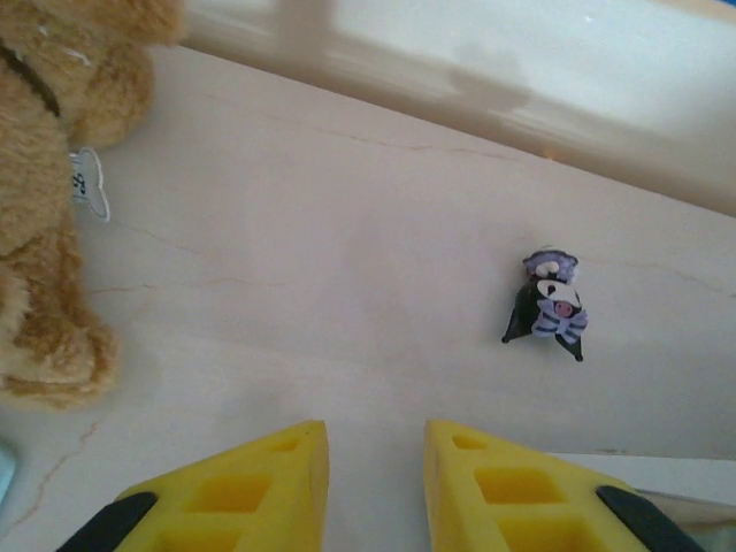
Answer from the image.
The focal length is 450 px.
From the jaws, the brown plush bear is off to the left as seen in the photo.
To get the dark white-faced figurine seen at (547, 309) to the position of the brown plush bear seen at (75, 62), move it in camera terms 8.7 in to the left, 4.2 in up and 2.5 in back.
